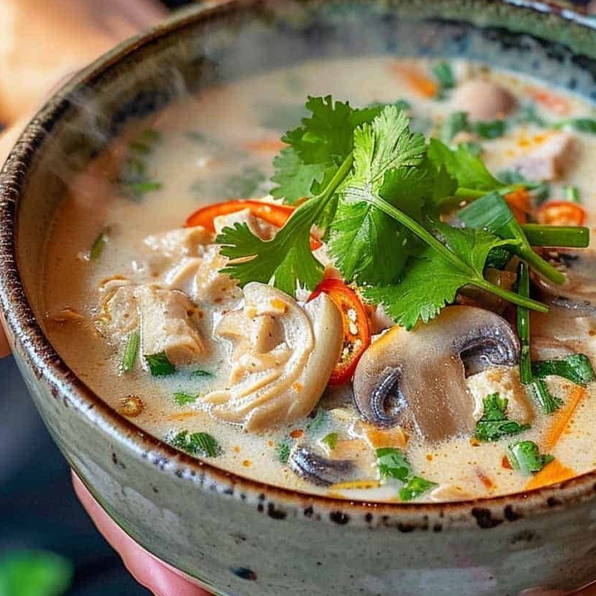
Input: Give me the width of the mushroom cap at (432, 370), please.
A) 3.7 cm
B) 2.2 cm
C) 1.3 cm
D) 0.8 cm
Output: A
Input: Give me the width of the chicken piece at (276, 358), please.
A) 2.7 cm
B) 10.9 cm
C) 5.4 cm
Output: A
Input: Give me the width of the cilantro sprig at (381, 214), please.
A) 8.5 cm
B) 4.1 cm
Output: B
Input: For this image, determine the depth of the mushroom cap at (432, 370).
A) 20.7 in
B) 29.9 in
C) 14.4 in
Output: C
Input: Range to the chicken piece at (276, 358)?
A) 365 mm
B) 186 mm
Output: A
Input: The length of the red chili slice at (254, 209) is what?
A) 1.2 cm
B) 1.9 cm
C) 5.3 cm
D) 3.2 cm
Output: D
